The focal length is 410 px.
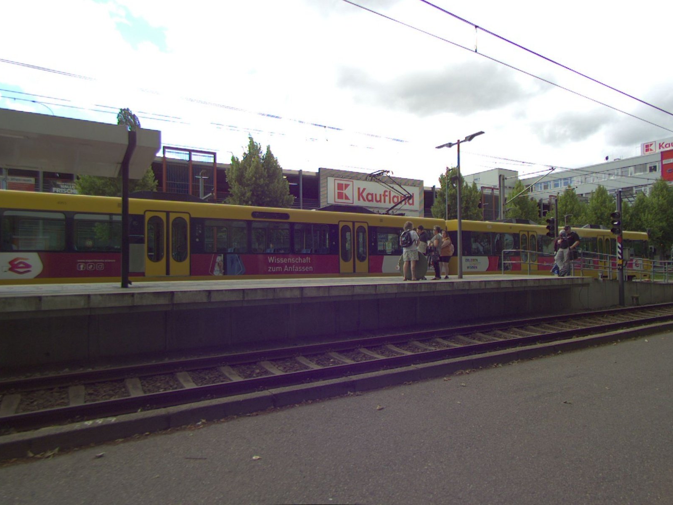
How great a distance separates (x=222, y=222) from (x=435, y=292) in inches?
377

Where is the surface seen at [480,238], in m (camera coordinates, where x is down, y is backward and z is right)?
(-0.78, -24.26, 8.29)

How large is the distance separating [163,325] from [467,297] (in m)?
8.02

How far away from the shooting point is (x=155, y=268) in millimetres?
13144

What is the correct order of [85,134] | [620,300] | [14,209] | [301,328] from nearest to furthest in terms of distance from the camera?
1. [85,134]
2. [301,328]
3. [14,209]
4. [620,300]

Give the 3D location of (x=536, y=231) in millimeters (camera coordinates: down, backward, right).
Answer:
(-1093, -23241, 10983)

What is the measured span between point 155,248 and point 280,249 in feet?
15.5

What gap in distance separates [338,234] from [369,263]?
6.18 feet

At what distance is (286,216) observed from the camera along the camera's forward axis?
15.6 meters

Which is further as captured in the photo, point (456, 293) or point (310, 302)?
point (456, 293)

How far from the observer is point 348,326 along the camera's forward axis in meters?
9.33

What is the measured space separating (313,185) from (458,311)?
4502 cm

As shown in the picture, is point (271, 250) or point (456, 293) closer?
point (456, 293)

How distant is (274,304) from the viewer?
27.4 ft

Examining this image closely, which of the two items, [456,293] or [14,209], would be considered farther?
[14,209]

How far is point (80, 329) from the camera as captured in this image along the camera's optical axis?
6.45 m

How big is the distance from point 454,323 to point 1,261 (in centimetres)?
1206

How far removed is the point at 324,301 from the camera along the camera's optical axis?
8.99 meters

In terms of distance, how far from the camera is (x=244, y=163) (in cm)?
3203

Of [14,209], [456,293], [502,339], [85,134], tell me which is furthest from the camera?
[14,209]

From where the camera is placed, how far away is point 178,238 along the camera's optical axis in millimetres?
15752

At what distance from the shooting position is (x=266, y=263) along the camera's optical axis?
49.5ft

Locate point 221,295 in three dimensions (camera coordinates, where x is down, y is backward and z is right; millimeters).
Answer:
(711, -7060, -1982)
